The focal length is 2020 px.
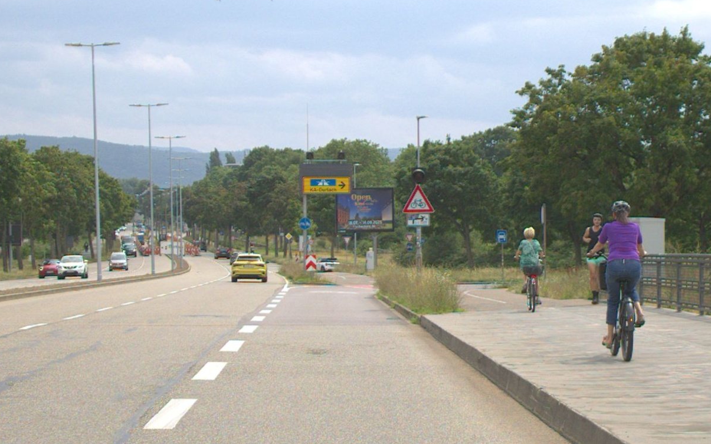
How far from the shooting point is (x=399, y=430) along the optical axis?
16483mm

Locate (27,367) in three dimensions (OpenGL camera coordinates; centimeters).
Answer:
(-377, -166, -2315)

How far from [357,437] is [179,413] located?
2.43 metres

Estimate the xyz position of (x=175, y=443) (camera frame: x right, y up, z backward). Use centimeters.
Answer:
(-137, -167, -1534)

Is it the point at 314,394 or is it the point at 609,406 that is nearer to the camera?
the point at 609,406

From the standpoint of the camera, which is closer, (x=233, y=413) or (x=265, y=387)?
(x=233, y=413)

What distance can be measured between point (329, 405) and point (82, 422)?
109 inches

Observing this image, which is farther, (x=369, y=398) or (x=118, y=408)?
(x=369, y=398)

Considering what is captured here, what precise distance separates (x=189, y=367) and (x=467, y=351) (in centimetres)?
511

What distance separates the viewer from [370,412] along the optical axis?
18.2m

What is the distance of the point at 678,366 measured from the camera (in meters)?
20.9

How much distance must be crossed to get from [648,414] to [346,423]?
2.85 m

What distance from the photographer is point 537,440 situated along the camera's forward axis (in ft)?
51.7

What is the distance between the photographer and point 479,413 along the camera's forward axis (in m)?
18.2

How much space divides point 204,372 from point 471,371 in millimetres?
3145

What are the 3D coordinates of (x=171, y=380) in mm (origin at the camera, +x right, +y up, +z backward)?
(-1981, -1702, -21758)

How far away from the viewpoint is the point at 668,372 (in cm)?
1987

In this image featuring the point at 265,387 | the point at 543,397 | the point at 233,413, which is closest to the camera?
the point at 233,413

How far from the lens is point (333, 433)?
636 inches

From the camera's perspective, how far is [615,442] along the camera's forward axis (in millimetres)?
14316

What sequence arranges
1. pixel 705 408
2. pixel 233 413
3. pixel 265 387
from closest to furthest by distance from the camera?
1. pixel 705 408
2. pixel 233 413
3. pixel 265 387

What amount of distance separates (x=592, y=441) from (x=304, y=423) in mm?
2865

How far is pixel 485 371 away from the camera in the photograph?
77.6ft
